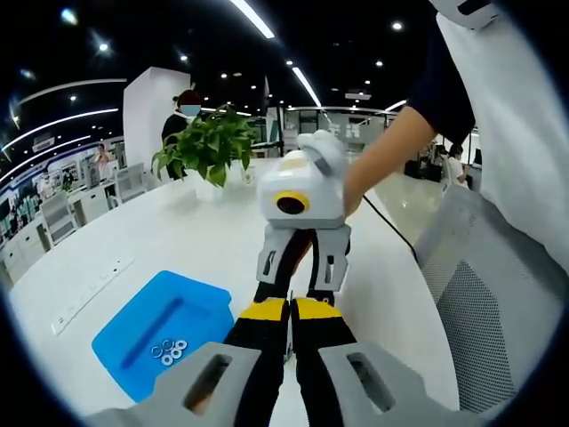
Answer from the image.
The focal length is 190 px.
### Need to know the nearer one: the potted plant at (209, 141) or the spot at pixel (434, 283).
spot at pixel (434, 283)

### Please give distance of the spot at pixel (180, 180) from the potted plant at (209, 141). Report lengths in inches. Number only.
29.2

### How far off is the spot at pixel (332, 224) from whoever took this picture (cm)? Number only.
16.6

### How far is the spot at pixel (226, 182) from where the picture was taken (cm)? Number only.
88.9

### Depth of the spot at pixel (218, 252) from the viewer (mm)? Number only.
349

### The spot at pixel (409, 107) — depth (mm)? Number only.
209

